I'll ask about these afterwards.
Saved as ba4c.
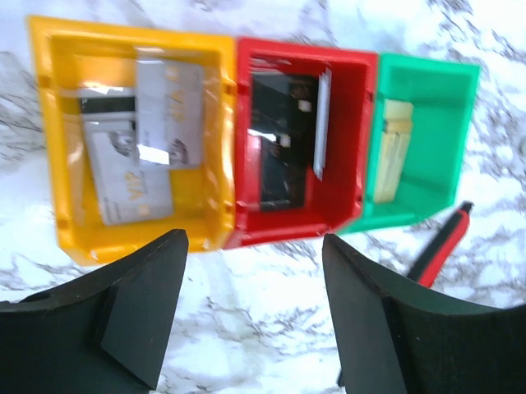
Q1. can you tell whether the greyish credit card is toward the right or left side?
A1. left

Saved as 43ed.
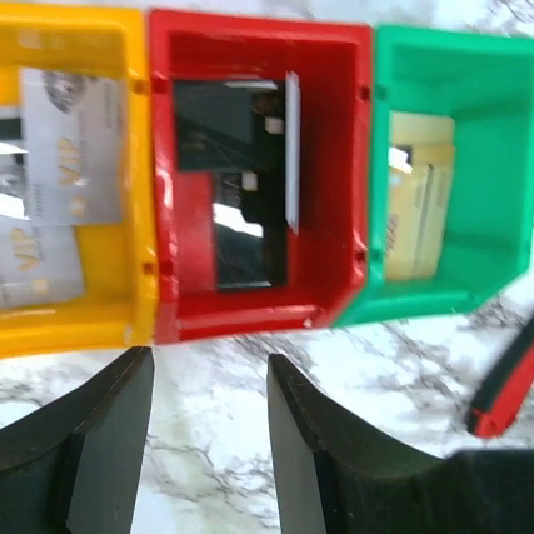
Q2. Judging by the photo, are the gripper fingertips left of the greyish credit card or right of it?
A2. right

